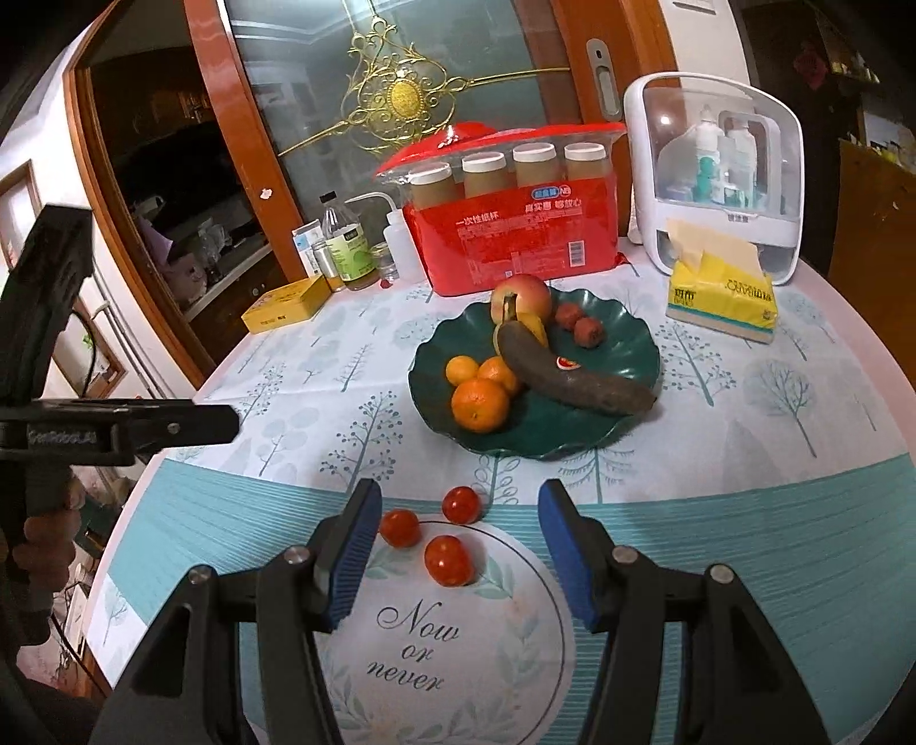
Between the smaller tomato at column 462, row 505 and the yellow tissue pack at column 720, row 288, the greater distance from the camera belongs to the yellow tissue pack.
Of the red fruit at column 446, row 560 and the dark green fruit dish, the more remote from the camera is the dark green fruit dish.
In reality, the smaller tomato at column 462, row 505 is 2.7 centimetres wide.
